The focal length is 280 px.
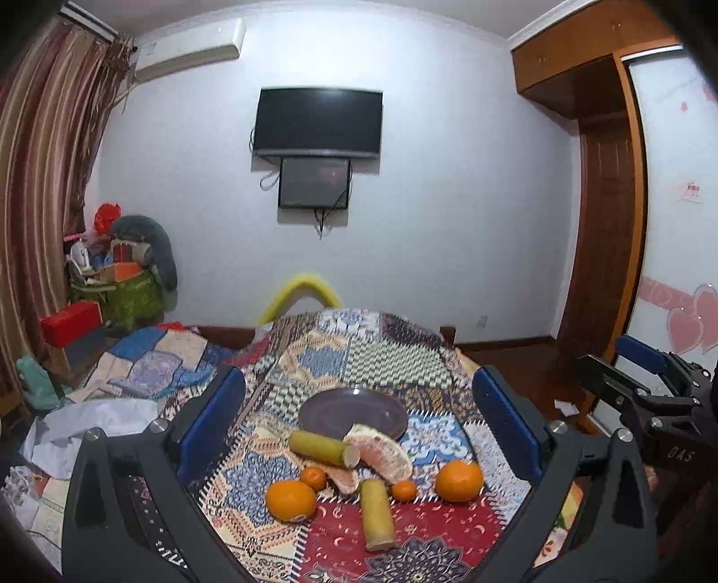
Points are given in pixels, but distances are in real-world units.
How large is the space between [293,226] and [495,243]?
134.2 centimetres

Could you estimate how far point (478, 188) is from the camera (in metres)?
1.614

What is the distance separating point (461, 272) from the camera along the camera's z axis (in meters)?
1.766

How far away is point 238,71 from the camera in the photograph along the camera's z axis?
1.212 metres

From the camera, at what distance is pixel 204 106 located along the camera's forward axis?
1.249 meters

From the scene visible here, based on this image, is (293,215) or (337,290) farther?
(337,290)

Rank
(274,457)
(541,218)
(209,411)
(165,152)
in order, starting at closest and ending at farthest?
1. (209,411)
2. (274,457)
3. (165,152)
4. (541,218)

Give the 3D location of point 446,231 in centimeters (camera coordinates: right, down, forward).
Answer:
(55.3, -36.7, 167.2)

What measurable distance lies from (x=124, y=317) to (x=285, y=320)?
103.2cm

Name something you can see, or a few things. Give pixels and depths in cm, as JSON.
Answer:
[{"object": "patchwork quilt", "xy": [394, 354], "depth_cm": 73.6}]

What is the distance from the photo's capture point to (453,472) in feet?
0.935

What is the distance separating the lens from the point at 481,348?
1945 mm

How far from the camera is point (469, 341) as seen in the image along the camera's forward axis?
1941 millimetres

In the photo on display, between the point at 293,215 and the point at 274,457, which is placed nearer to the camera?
the point at 274,457

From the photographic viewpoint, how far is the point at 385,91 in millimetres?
1377

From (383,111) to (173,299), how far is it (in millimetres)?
1810

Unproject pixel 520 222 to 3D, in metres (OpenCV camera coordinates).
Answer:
(1.162, -0.487, 1.717)

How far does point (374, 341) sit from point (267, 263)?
41.08 inches
